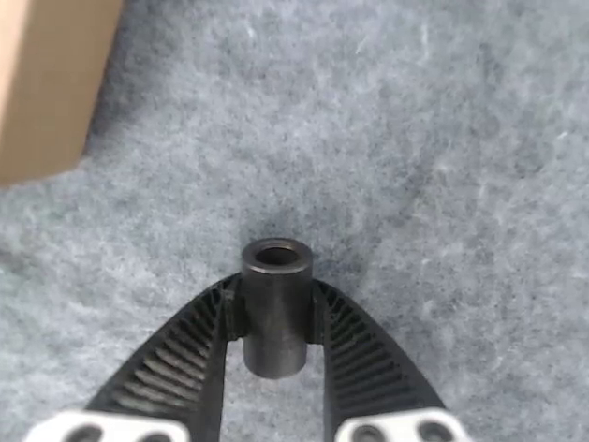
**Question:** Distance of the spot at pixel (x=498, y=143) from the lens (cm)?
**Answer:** 12.0 cm

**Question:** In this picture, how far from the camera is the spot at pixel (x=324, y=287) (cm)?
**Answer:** 11.8 cm

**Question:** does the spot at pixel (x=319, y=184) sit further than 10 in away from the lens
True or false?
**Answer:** false

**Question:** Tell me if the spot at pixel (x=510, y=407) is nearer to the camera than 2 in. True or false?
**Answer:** false

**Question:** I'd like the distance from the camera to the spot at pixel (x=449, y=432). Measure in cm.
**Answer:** 7.4 cm

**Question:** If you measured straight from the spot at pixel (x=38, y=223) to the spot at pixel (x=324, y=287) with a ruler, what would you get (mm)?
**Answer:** 85 mm

